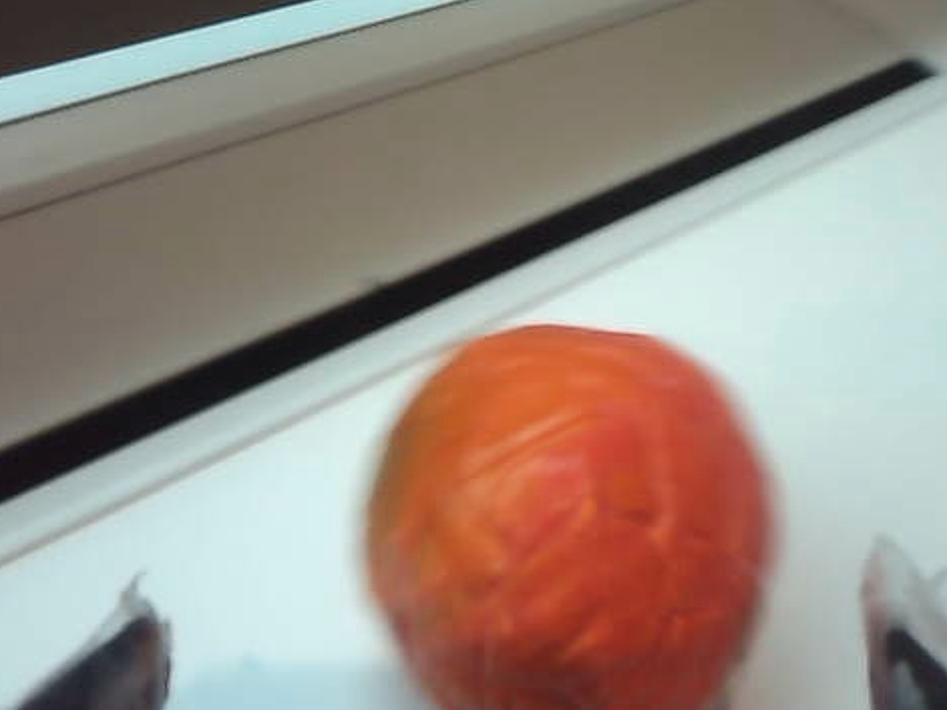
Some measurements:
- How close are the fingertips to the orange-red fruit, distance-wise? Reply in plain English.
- About 3.4 centimeters straight-line.
